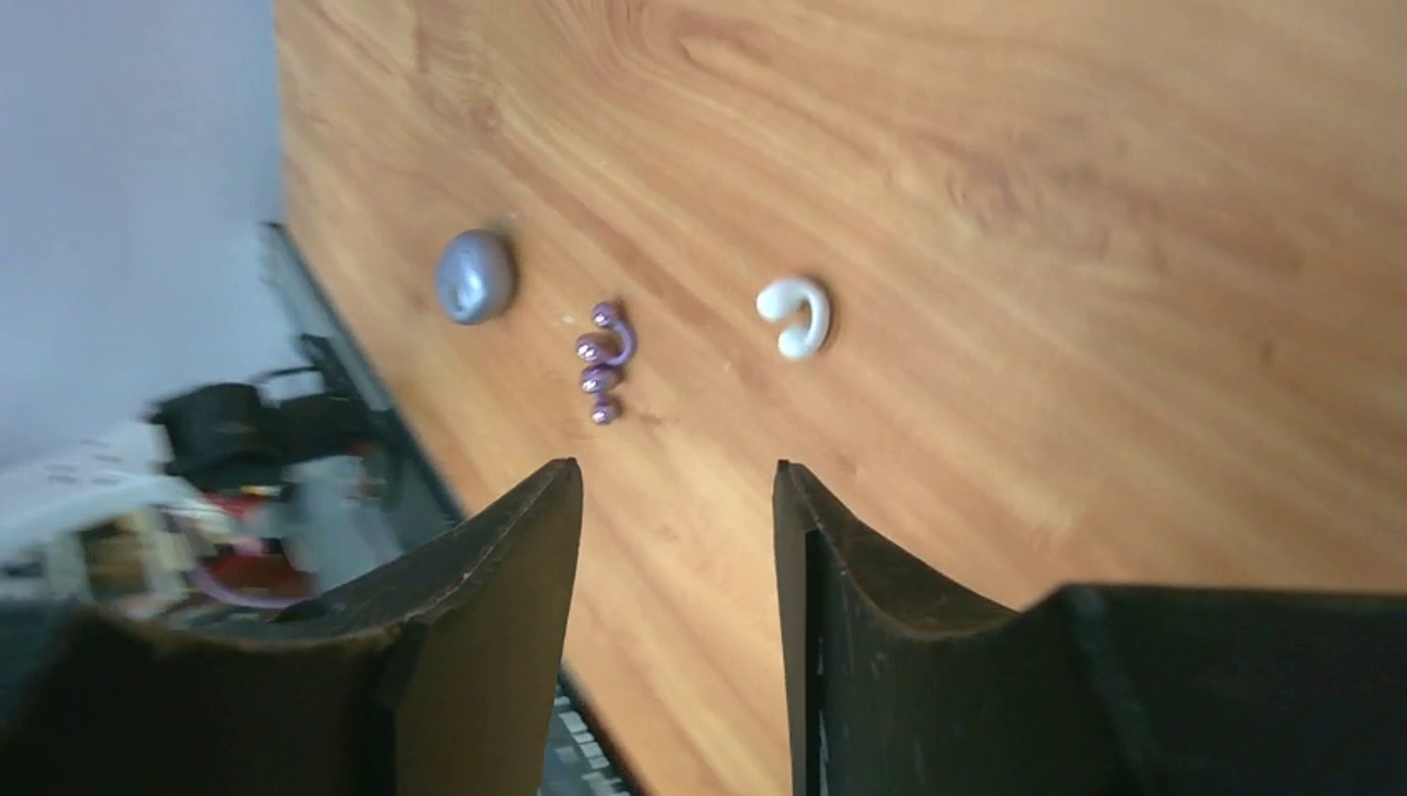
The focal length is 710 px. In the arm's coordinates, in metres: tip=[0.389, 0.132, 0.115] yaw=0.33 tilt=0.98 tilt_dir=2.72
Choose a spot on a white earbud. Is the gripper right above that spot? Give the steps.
White earbud: pixel (793, 294)
Spot straight below the gripper: (933, 389)
Error right in the image ≈ -0.052 m
Error up in the image ≈ 0.024 m
Image right, in the arm's axes = (cos(yaw), sin(yaw)) = (cos(0.33), sin(0.33)) = (0.946, 0.324)
Image up, in the arm's axes = (-sin(yaw), cos(yaw)) = (-0.324, 0.946)
Move = error right × image right + error up × image up = -0.052 × (0.946, 0.324) + 0.024 × (-0.324, 0.946) = (-0.057, 0.006) m
Target = tip + move = (0.389, 0.132) + (-0.057, 0.006) = (0.332, 0.138) m
Distance to move = √((-0.057)² + 0.006²) = 0.057 m
Lined up (within 0.02 m)? 0.057 ≥ 0.02, so no
